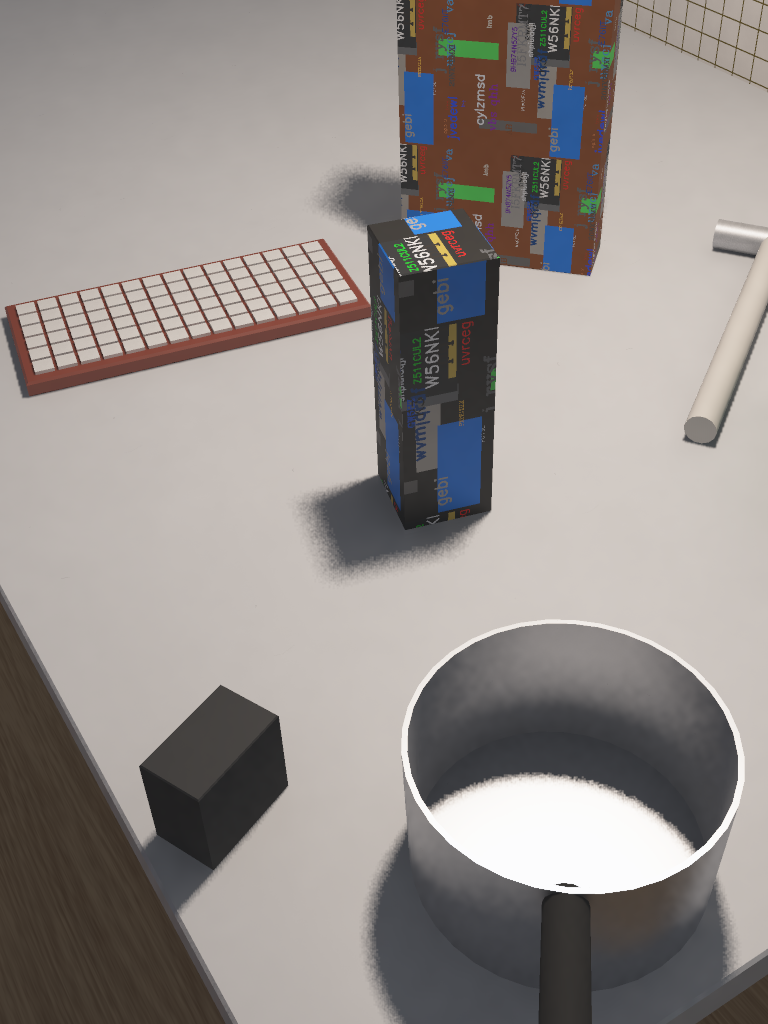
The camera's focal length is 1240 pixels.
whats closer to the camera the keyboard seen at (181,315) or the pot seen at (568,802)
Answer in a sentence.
Of the keyboard seen at (181,315) and the pot seen at (568,802), the shallower in depth is the pot.

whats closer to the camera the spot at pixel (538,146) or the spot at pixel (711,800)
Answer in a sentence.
Of the spot at pixel (538,146) and the spot at pixel (711,800), the shallower in depth is the spot at pixel (711,800).

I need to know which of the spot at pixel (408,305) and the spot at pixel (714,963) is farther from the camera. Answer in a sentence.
Seen from the camera, of the spot at pixel (408,305) and the spot at pixel (714,963) the further one is the spot at pixel (408,305).

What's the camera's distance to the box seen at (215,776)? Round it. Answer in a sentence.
The box seen at (215,776) is at a depth of 65 cm.

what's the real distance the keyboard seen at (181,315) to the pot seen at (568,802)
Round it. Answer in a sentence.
The vector from the keyboard seen at (181,315) to the pot seen at (568,802) has a length of 58 cm.

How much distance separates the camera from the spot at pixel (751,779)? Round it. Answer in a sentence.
From the viewpoint of this photo, the spot at pixel (751,779) is 71 cm away.

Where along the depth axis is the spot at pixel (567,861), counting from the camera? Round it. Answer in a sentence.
From the viewpoint of this photo, the spot at pixel (567,861) is 67 cm away.

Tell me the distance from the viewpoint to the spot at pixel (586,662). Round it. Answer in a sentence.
From the lens, the spot at pixel (586,662) is about 70 cm away.

